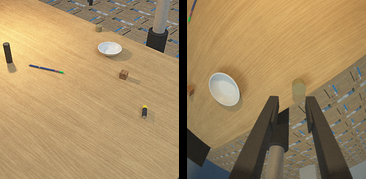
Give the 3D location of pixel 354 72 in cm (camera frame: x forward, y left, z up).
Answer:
(103.1, -90.0, 19.6)

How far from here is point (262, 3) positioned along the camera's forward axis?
0.178m

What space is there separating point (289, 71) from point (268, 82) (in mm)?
59

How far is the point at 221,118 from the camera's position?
0.357 metres

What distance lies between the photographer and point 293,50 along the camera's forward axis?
0.222m

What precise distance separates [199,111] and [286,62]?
39.0cm

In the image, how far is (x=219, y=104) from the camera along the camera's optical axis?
32.5 centimetres

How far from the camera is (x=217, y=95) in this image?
28.8cm

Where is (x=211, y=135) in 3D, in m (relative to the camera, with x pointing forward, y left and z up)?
(0.440, 0.324, -0.225)

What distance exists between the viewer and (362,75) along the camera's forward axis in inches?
40.65

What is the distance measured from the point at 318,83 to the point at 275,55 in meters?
0.123

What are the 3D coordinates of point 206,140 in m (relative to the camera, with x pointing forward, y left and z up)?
(0.477, 0.394, -0.277)

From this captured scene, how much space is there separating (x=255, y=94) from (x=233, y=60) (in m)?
0.103

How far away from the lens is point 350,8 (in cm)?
15.2

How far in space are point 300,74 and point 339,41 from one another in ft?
0.393

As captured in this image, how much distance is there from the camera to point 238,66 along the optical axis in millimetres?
254

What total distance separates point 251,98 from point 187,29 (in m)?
0.292

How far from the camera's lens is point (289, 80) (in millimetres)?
257
